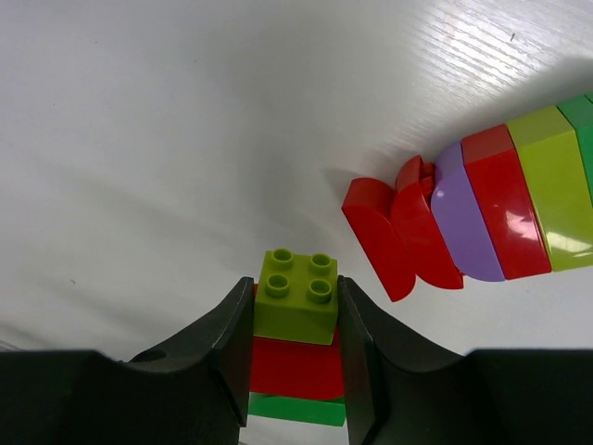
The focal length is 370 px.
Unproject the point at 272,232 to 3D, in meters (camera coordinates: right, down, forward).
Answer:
(-0.019, 0.003, 0.227)

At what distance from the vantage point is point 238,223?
229 mm

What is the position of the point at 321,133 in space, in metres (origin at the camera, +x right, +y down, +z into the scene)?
(0.010, -0.048, 0.188)

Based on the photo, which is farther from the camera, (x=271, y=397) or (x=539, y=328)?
(x=539, y=328)

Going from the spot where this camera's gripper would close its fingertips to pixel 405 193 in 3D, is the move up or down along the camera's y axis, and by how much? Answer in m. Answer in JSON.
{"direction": "up", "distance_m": 0.037}

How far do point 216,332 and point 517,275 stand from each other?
0.473ft

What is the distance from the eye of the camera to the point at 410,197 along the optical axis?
16.2 centimetres

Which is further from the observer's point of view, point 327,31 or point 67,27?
point 67,27

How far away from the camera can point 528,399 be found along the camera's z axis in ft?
0.102

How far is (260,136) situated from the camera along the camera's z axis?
19.6cm

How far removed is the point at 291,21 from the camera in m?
0.164

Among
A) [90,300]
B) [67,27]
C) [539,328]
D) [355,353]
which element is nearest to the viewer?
[355,353]

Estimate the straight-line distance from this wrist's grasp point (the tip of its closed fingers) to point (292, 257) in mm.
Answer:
10

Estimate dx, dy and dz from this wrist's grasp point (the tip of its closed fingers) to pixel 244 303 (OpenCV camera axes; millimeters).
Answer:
(-15, 1, -42)

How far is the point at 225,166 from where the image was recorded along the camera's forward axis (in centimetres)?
20.9

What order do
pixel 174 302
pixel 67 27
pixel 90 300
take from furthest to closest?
pixel 90 300 → pixel 174 302 → pixel 67 27

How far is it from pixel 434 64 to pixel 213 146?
12.0 cm

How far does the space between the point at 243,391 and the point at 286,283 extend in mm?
47

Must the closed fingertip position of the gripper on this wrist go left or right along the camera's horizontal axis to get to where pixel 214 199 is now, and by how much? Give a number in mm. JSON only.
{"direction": "left", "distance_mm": 51}

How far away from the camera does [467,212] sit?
15.7 centimetres

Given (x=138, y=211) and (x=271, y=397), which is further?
(x=138, y=211)

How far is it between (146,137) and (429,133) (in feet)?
0.512

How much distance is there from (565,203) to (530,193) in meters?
0.014

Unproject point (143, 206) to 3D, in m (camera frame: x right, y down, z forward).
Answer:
(-0.104, -0.014, 0.237)

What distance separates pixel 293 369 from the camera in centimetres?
15.5

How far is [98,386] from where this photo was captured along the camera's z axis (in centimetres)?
3.5
